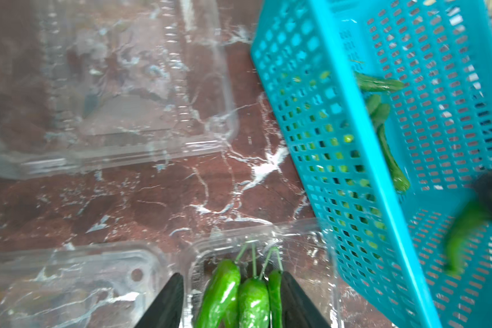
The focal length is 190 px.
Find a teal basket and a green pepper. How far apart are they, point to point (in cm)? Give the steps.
Teal basket: at (426, 43), depth ≈ 24.3 cm
Green pepper: at (220, 292), depth ≈ 15.5 cm
Offset across the image ≈ 35.3 cm
Depth offset = 24.3 - 15.5 = 8.8 cm
Straight-line distance = sqrt(offset across the image^2 + depth offset^2) = sqrt(35.3^2 + 8.8^2) = 36.4 cm
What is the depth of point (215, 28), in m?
0.197
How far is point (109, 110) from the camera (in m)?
0.155
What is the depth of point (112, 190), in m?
0.151
